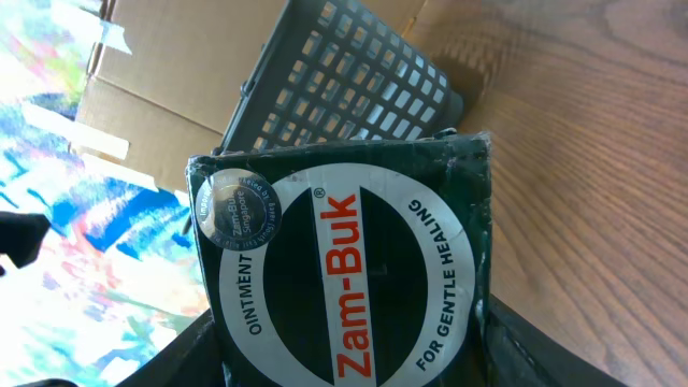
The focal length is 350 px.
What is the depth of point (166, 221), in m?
1.03
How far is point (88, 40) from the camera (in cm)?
82.5
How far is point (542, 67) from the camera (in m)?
0.39
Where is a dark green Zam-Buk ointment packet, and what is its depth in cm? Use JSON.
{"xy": [342, 226], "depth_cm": 6.3}
